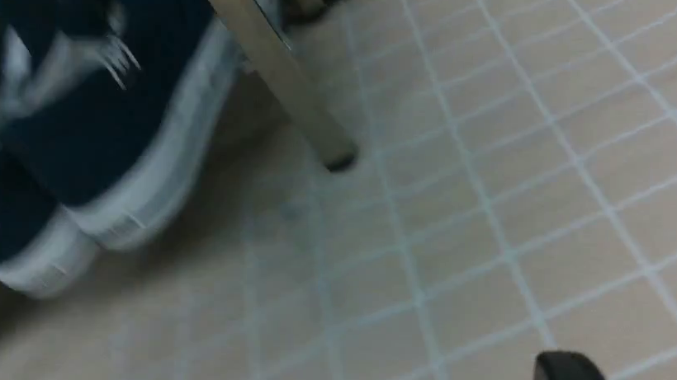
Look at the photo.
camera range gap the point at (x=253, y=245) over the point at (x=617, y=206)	0.104 m
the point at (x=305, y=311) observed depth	0.362 m
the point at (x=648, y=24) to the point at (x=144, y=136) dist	0.275 m
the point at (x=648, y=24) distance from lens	0.408 m
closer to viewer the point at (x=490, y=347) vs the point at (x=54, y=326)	the point at (x=490, y=347)
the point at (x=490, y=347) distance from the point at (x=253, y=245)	0.172 m
